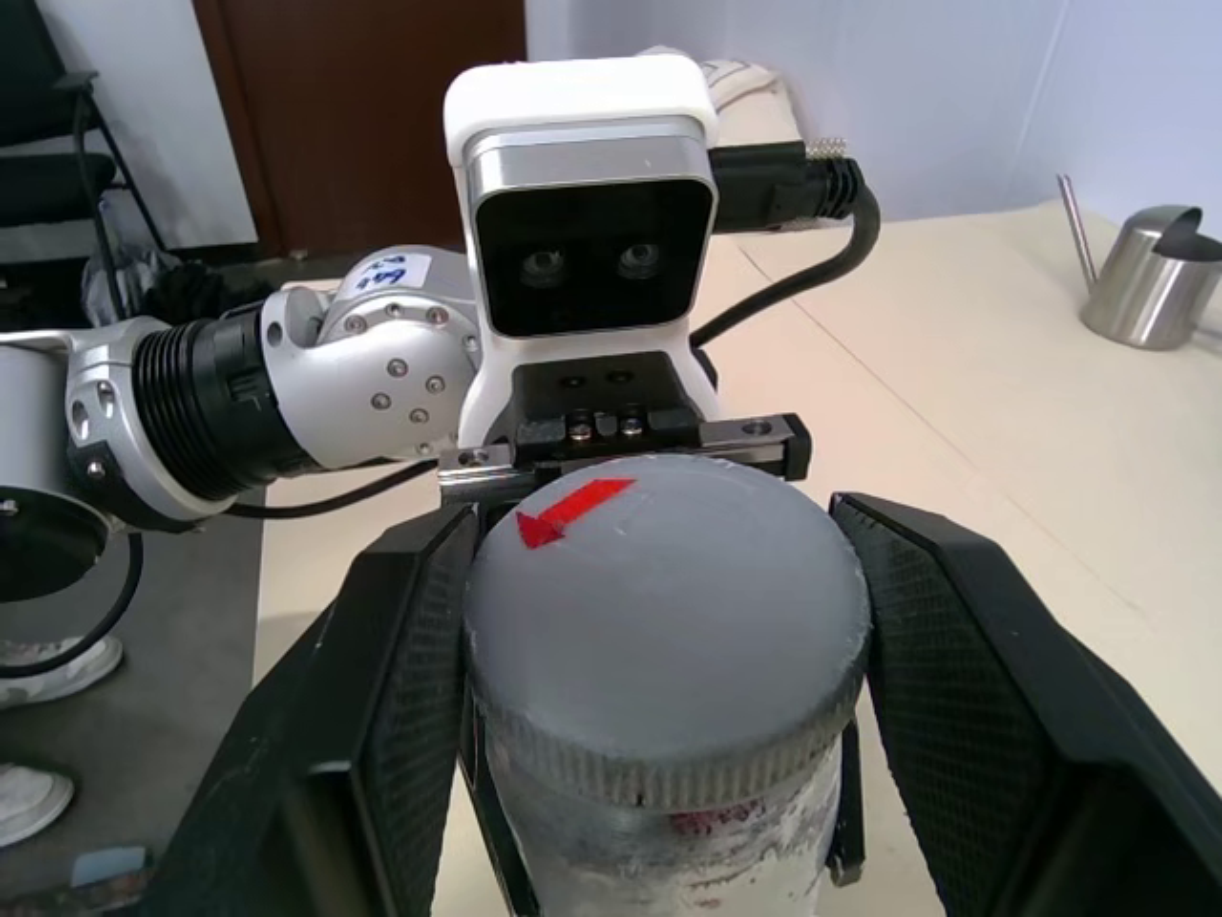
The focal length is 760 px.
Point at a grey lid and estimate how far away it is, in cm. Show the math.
Location: (669, 654)
Opposite edges: (468, 632), (867, 632)
Size in the image = 867 - 468 = 399 px
True size ≈ 4.5 cm
Depth = focal length · true size / size in the image = 760 · 4.5 / 399 = 8.6 cm
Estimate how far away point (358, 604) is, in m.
0.07
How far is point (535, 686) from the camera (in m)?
0.08
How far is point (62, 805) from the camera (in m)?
1.00
